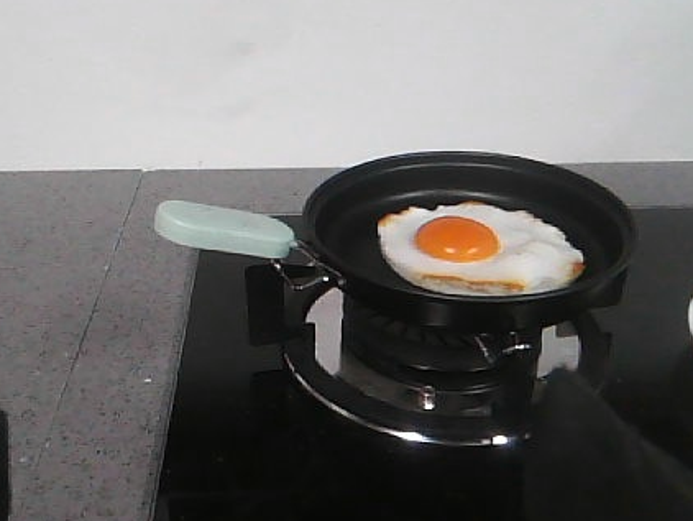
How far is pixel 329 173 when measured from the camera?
0.701 meters

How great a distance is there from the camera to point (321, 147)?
27.69 inches

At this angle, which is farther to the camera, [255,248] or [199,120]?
[199,120]

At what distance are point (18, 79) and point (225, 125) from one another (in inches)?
6.80

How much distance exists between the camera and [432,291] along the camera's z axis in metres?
0.360

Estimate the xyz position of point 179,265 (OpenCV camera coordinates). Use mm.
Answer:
(-117, 3, 556)

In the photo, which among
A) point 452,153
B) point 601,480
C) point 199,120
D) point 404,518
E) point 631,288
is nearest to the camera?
point 601,480

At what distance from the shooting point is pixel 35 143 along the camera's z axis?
67.9cm

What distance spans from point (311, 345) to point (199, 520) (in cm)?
12.2

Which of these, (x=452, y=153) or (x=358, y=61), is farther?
(x=358, y=61)

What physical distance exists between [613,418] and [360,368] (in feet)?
1.123

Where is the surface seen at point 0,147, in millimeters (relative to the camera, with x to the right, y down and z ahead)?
(-297, -97, 678)

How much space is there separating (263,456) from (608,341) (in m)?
0.218

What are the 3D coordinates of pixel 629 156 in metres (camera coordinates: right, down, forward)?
(0.248, -0.091, 0.731)

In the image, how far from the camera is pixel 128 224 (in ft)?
1.997

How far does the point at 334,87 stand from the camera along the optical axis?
0.677 meters

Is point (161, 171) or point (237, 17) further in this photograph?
point (161, 171)

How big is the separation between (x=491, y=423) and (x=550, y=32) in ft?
1.270

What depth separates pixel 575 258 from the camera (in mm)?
412

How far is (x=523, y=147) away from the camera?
717 millimetres

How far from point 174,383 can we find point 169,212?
0.126 meters

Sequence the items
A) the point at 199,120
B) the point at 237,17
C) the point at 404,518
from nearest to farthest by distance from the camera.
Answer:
1. the point at 404,518
2. the point at 237,17
3. the point at 199,120

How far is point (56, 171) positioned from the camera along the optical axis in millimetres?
693
